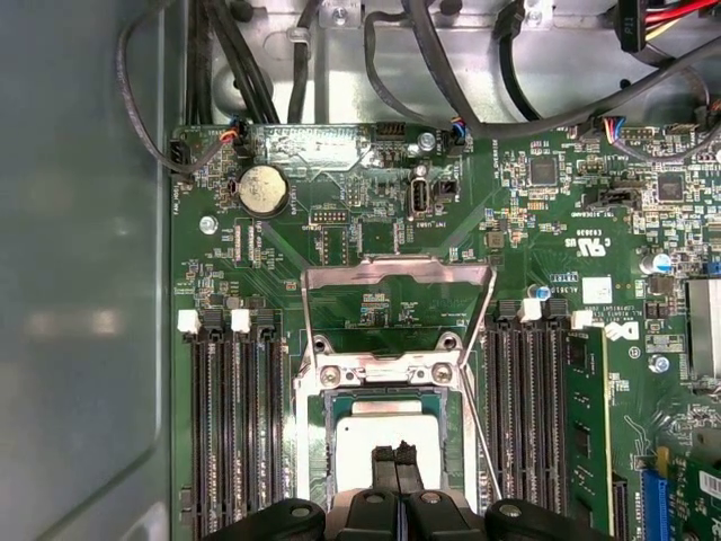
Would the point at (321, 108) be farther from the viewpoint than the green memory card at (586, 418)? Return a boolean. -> true
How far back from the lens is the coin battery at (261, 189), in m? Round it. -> 0.19 meters
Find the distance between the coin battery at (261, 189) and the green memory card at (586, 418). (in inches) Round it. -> 6 inches
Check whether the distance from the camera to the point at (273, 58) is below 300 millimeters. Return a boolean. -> true
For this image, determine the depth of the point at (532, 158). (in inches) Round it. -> 8 inches
